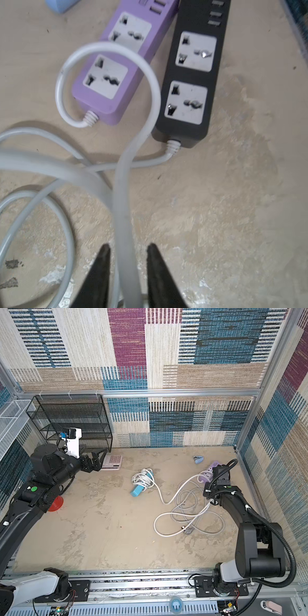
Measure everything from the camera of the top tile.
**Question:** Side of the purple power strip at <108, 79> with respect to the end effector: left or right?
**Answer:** left

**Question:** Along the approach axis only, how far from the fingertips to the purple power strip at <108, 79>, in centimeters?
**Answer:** 12.4

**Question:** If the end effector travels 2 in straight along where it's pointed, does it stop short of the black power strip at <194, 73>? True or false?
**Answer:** True.

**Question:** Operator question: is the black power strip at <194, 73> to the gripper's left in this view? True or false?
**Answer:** False.

